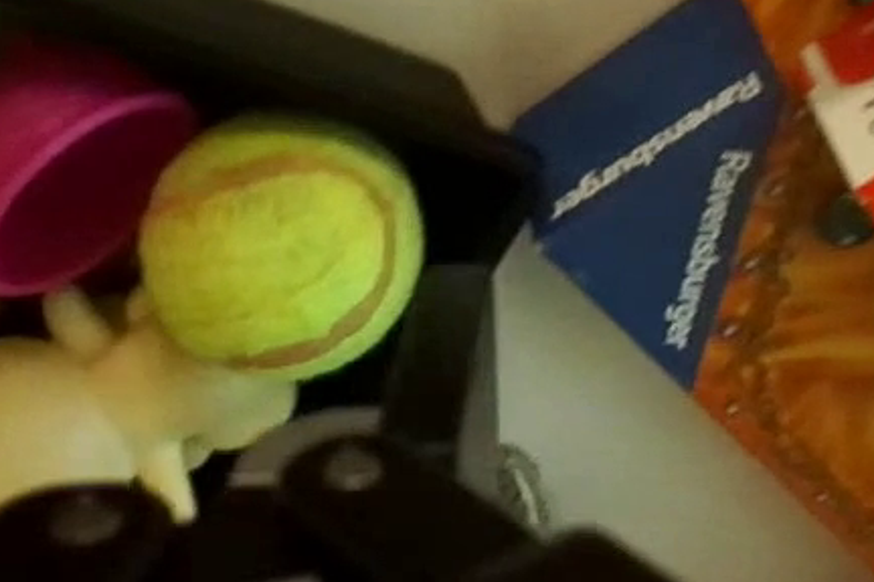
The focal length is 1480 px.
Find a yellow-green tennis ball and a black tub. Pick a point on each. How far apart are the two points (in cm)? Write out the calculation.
Yellow-green tennis ball: pixel (280, 245), depth ≈ 31.8 cm
Black tub: pixel (189, 17), depth ≈ 31.2 cm
Gap across the image ≈ 5.2 cm
Depth gap = 31.8 − 31.2 = 0.6 cm
Straight-line distance = √(gap across the image² + depth gap²) = √(5.2² + 0.6²) = 5.2 cm
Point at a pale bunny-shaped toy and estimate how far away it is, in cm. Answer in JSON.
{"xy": [17, 433], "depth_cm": 35.8}
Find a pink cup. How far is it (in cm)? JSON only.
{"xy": [57, 168], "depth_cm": 33.4}
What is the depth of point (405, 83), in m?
0.35
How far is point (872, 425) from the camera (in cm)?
42.4
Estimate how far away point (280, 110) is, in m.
0.33
